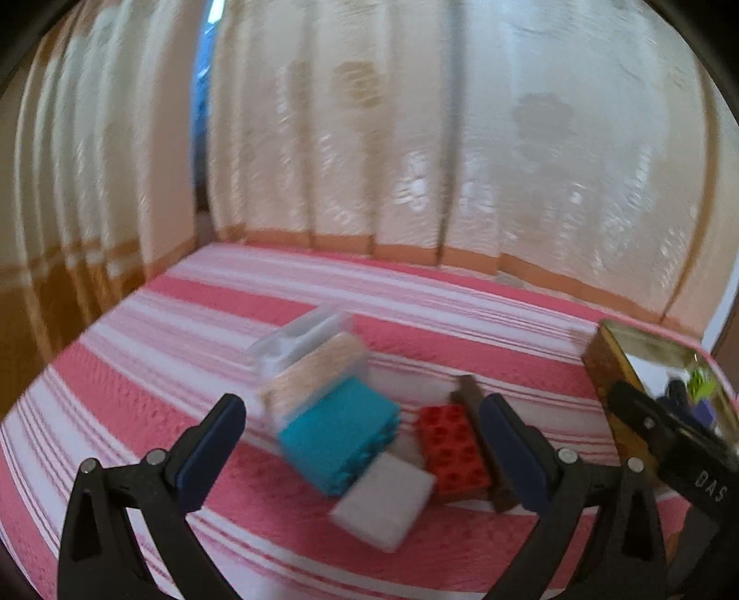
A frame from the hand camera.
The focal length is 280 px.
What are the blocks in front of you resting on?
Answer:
A pink and white striped cloth
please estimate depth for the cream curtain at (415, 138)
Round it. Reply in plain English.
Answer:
That's 12 inches.
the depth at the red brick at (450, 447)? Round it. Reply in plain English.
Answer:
Roughly 6 inches from the viewpoint.
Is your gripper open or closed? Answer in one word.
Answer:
Open
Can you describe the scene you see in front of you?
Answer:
Several blocks, including teal, red and pale ones, lie in a cluster on a surface covered with pink and white stripes. An open box with some small items inside stands at the right, and light patterned curtains hang in the background. Two dark gripper fingers reach in from the bottom of the view.
